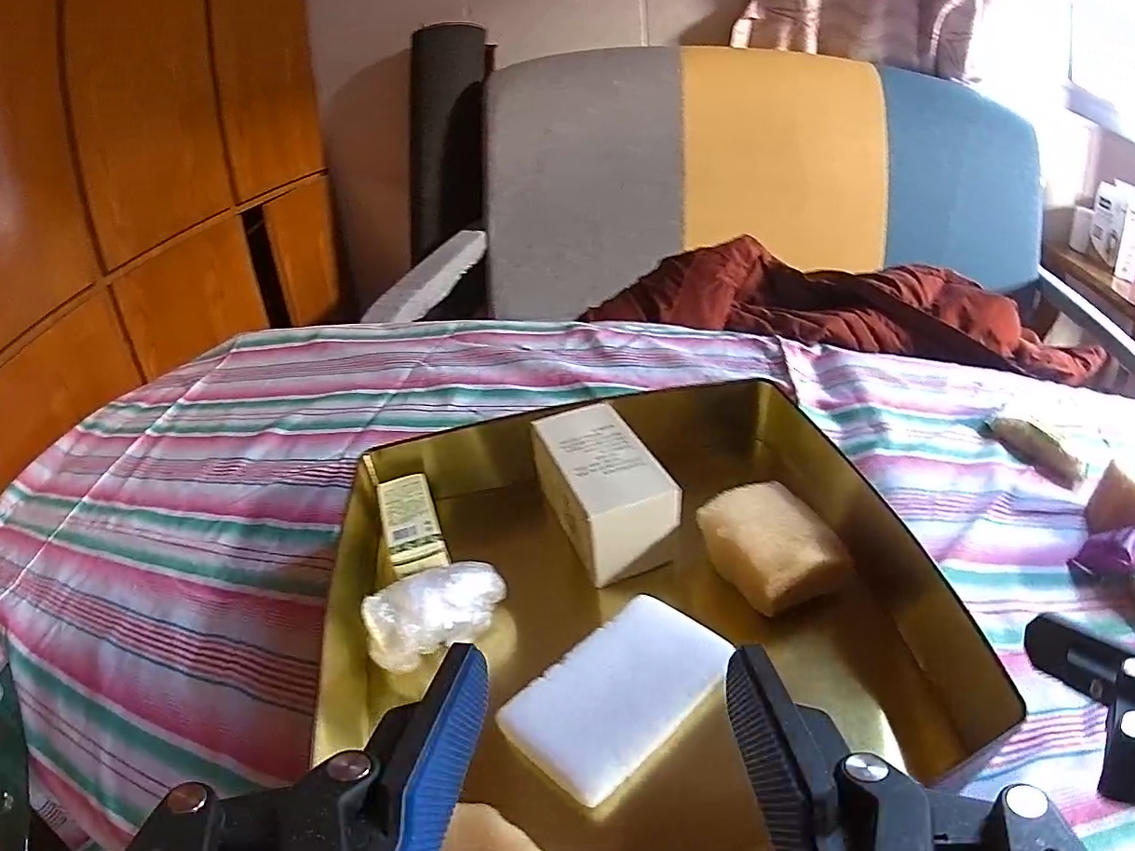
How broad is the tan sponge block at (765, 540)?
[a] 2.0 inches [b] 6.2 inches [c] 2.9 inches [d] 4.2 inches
[c] 2.9 inches
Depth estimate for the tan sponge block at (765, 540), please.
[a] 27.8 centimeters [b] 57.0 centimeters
[a] 27.8 centimeters
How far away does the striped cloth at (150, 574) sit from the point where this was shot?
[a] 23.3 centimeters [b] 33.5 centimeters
[b] 33.5 centimeters
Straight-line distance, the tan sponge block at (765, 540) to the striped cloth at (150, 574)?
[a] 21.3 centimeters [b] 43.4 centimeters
[b] 43.4 centimeters
